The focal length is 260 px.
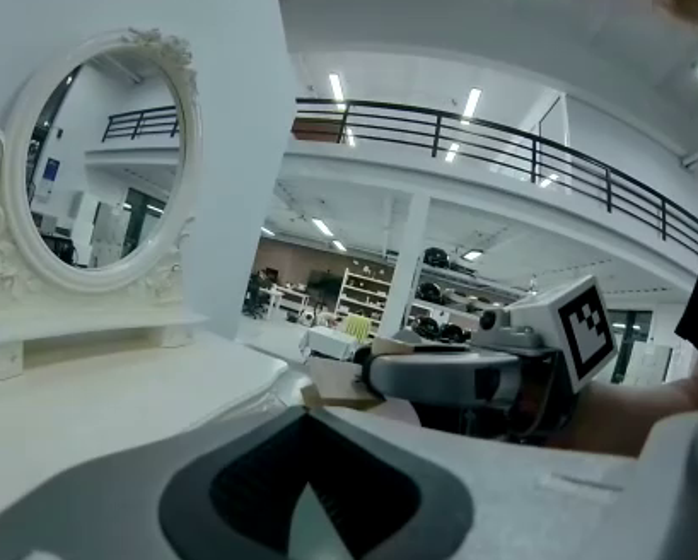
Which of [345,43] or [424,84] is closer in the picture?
[345,43]

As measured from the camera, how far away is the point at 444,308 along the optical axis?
3.227 metres

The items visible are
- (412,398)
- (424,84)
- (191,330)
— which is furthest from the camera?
(424,84)

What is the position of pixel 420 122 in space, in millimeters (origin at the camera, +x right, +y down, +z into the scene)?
(1043, -2148, 3234)

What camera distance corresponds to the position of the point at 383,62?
11.936 feet

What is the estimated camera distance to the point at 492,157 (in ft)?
11.065

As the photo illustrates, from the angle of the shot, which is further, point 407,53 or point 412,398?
point 407,53

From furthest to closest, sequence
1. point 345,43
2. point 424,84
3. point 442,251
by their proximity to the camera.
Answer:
1. point 424,84
2. point 345,43
3. point 442,251

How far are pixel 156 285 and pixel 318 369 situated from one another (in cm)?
74.7

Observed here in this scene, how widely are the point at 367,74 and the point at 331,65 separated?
2.165ft

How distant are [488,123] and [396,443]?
436.7 centimetres

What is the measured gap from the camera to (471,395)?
155 mm

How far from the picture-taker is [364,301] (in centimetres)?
573.7

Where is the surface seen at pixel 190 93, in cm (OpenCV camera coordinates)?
(-43.3, -54.6, 55.0)

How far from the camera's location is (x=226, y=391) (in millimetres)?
541

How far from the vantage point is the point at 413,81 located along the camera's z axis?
3892 millimetres

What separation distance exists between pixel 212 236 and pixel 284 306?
512.1 cm

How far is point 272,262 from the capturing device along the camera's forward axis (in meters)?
5.715

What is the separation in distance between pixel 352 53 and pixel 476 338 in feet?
16.745

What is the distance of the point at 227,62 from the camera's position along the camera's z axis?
0.652m

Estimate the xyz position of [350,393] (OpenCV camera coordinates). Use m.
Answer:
(0.003, 0.073, 0.158)

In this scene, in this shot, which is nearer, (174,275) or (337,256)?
(174,275)

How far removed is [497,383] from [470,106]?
18.109ft
